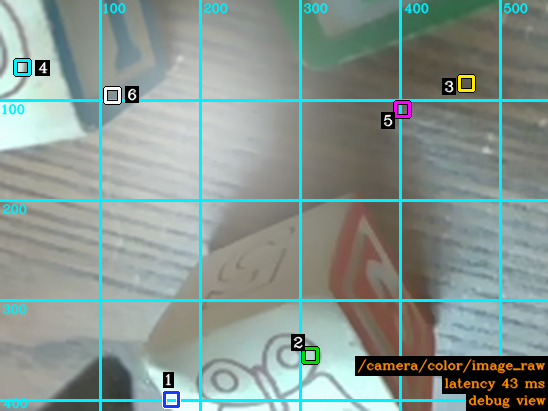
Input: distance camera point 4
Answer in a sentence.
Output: The distance from the camera to point 4 is 9.5 cm.
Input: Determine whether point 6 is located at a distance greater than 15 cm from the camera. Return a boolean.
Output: False
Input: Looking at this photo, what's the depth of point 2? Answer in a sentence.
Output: By my estimate, point 2 is 10.2 cm from the camera.
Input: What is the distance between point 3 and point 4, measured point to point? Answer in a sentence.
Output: Point 3 and point 4 are 6.2 cm apart.
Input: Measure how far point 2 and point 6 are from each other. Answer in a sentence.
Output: Measured in 3D, the distance from point 2 to point 6 is 4.3 cm.
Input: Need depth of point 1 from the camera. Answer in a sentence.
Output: The camera sees point 1 at a depth of 11.0 cm.
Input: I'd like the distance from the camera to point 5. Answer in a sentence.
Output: Measured from the camera, point 5 is 11.6 cm away.
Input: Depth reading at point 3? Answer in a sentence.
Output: Point 3 sits 11.2 cm from the camera.
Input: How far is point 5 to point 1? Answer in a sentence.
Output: The Euclidean distance from point 5 to point 1 measures 5.4 cm.
